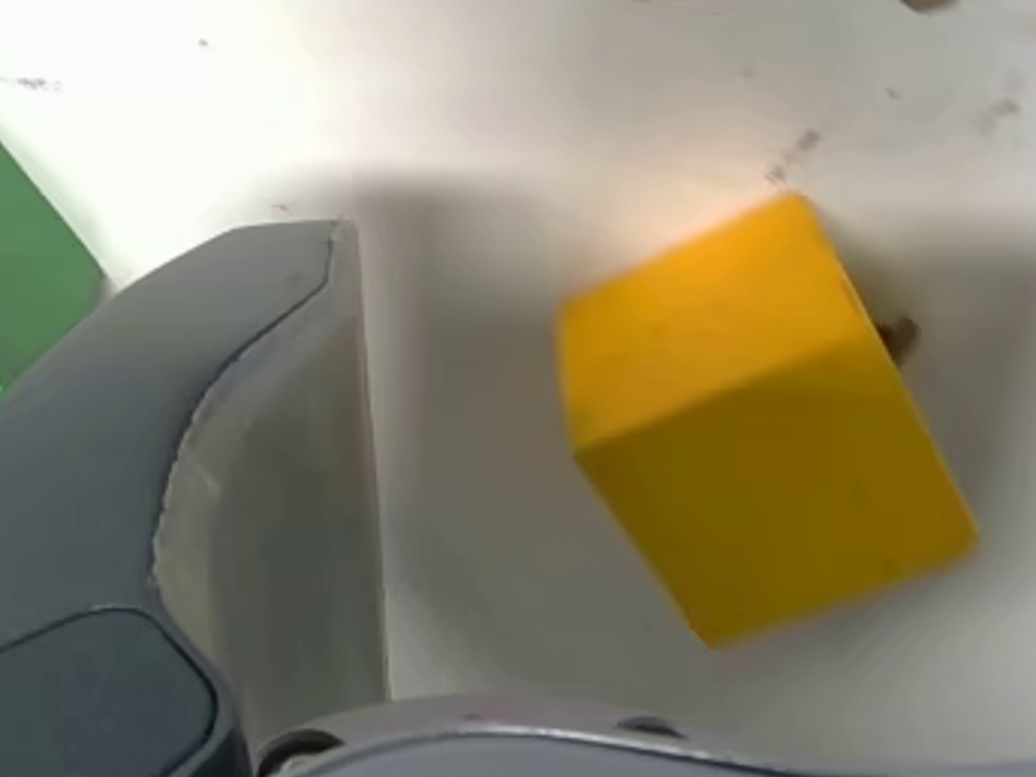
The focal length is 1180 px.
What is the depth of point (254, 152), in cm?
17.8
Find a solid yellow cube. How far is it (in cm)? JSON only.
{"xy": [745, 423], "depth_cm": 14.5}
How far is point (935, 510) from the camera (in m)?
0.148
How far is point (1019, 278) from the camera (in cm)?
17.4
